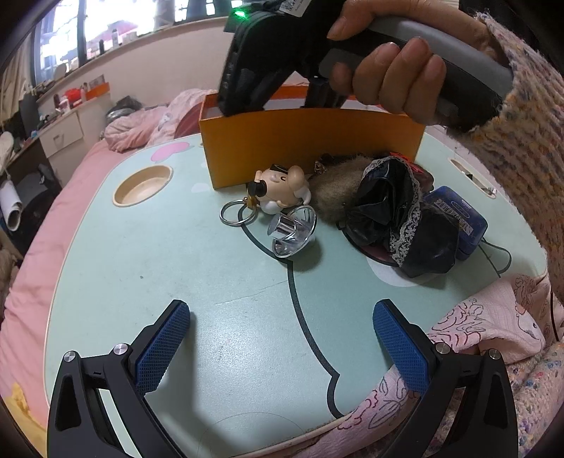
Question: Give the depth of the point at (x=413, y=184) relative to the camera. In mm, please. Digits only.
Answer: 117

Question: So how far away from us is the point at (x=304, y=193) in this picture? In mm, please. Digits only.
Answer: 159

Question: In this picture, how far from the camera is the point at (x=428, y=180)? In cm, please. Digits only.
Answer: 17.6

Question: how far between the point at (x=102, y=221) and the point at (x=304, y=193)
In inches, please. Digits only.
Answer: 8.4

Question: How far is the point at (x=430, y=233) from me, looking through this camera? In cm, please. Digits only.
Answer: 11.3

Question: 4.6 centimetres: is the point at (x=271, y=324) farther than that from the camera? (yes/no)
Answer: Yes

